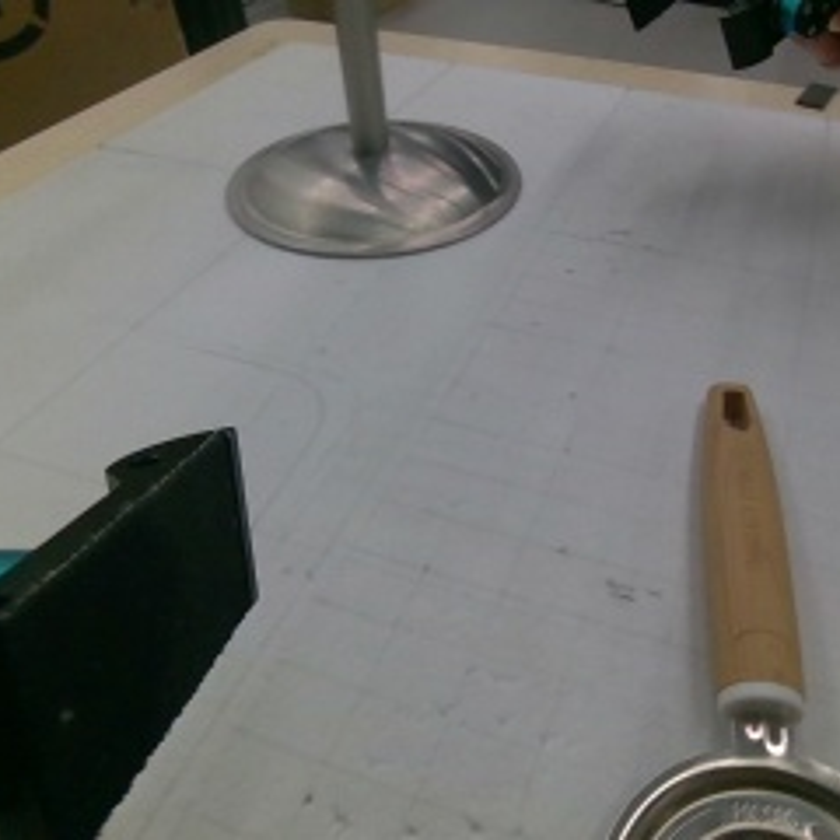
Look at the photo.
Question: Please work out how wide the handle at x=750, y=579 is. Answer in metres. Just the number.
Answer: 0.022

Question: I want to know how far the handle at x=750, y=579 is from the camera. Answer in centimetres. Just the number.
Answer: 19.8

